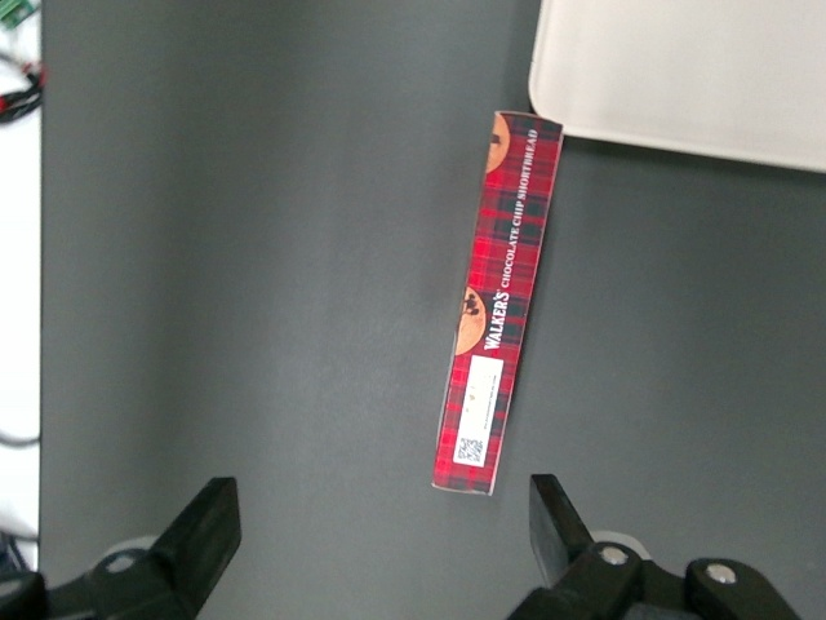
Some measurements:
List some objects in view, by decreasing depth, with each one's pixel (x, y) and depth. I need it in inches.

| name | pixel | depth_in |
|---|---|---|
| white plastic tray | [736, 79] | 13.7 |
| red plaid cookie box | [524, 153] | 11.5 |

